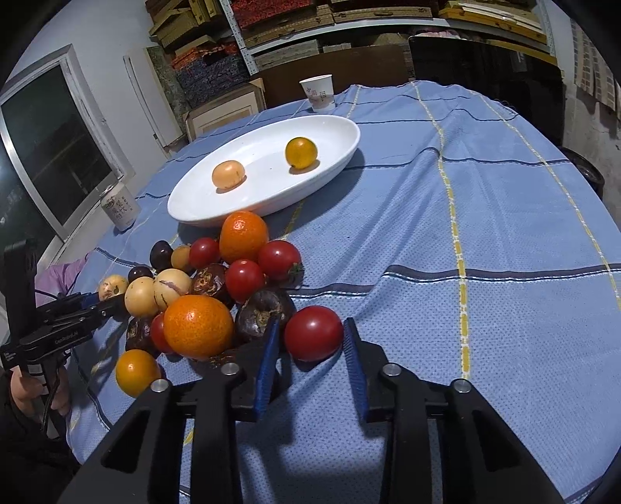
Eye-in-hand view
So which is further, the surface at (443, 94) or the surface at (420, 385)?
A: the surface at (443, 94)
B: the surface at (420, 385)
A
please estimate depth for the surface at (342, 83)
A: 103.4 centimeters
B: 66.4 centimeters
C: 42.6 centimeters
A
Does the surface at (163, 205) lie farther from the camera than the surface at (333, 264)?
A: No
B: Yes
B
